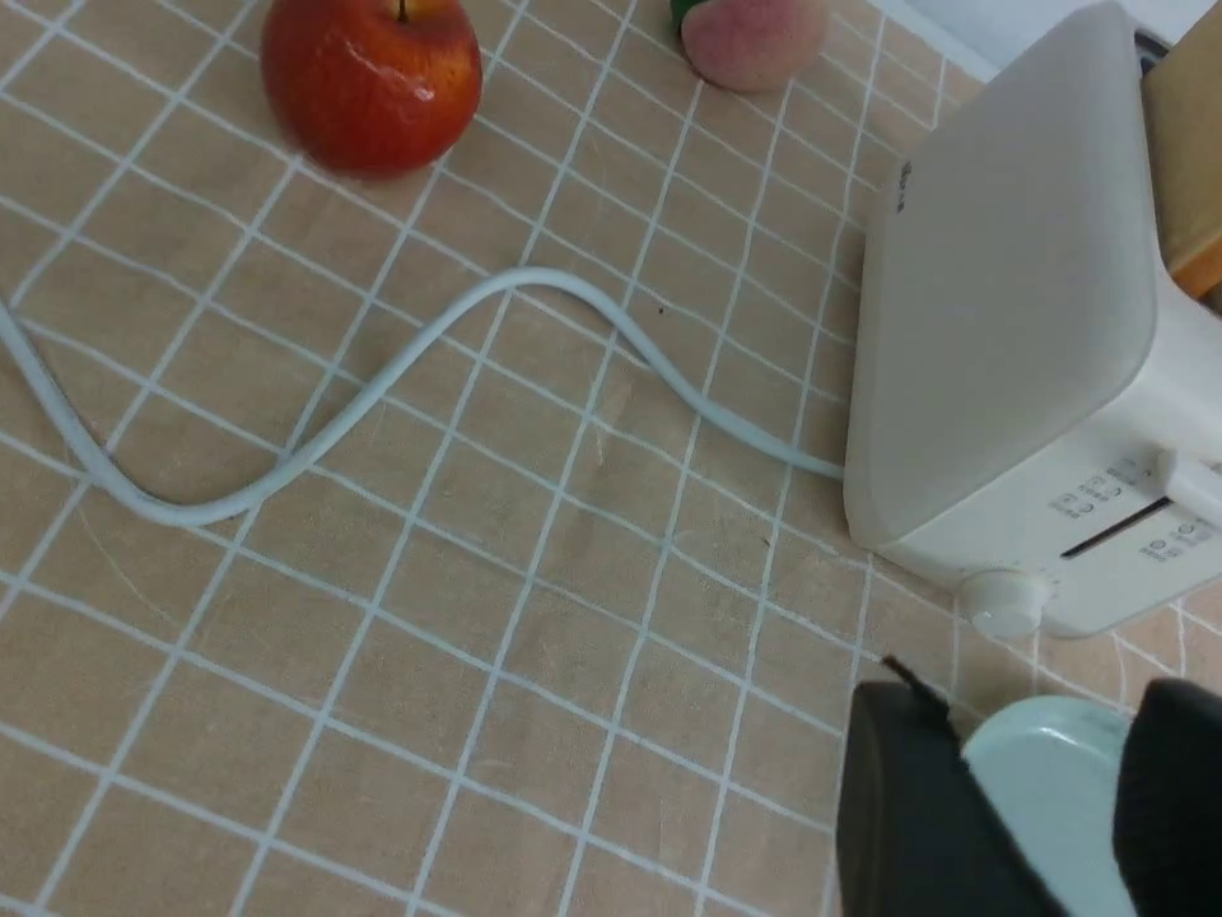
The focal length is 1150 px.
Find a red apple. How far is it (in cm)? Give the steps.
Location: (371, 61)
Edges: (265, 88), (480, 88)
Size in the image = 480 − 265 = 215 px
Actual size ≈ 7.6 cm
Distance = focal length × actual size ÷ size in the image = 1150 × 7.6 ÷ 215 = 40.7 cm
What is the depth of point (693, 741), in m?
0.419
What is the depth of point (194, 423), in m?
0.368
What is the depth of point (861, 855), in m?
0.102
